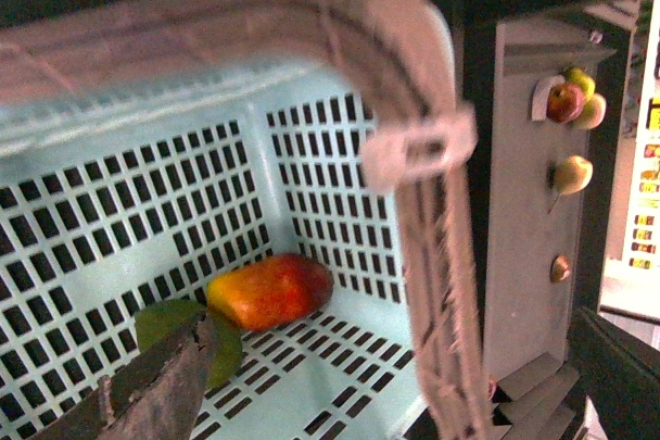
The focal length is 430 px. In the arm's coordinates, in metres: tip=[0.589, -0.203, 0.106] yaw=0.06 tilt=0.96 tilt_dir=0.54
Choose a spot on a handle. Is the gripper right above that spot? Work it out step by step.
Handle: at (433, 301)
Spot straight below the gripper: (5, 222)
Error right in the picture ≈ 0.005 m
Error up in the picture ≈ 0.005 m (measured parallel to the ground, though from here the point appears below the landing spot)
Picture right, in the arm's axes = (cos(yaw), sin(yaw)) = (cos(0.06), sin(0.06)) = (0.998, 0.060)
Picture up, in the arm's axes = (-sin(yaw), cos(yaw)) = (-0.060, 0.998)
Move = error right × picture right + error up × picture up = 0.005 × (0.998, 0.060) + 0.005 × (-0.060, 0.998) = (0.005, 0.005) m
Goal = tip + move = (0.589, -0.203) + (0.005, 0.005) = (0.594, -0.198) m
Distance to move = √(0.005² + 0.005²) = 0.007 m
Lined up (within 0.02 m)? 0.007 < 0.02, so yes
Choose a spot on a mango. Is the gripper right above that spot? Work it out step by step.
Mango: at (271, 291)
Spot straight below the gripper: (5, 222)
Error right in the picture ≈ 0.165 m
Error up in the picture ≈ -0.064 m
Picture right, in the arm's axes = (cos(yaw), sin(yaw)) = (cos(0.06), sin(0.06)) = (0.998, 0.060)
Picture up, in the arm's axes = (-sin(yaw), cos(yaw)) = (-0.060, 0.998)
Move = error right × picture right + error up × picture up = 0.165 × (0.998, 0.060) + (-0.064) × (-0.060, 0.998) = (0.169, -0.054) m
Goal = tip + move = (0.589, -0.203) + (0.169, -0.054) = (0.758, -0.257) m
Distance to move = √(0.169² + (-0.054)²) = 0.177 m
Lined up (within 0.02 m)? 0.177 ≥ 0.02, so no
